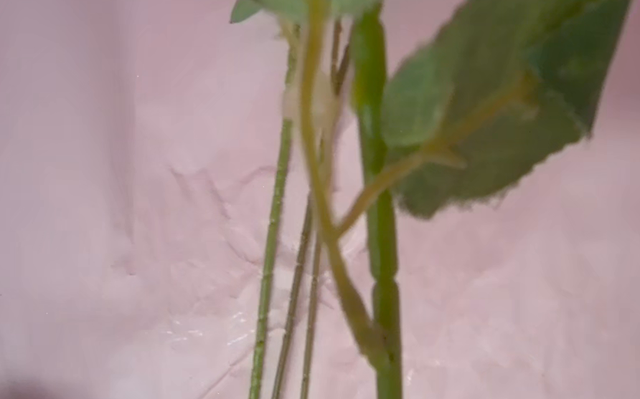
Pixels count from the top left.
what is distance of pixel (124, 171) to the camera
31.9 cm.
Please compute the straight-line distance between pixel (31, 382) and pixel (127, 203).
14.2 cm.
Range to pixel (608, 374)?
18.8 cm.
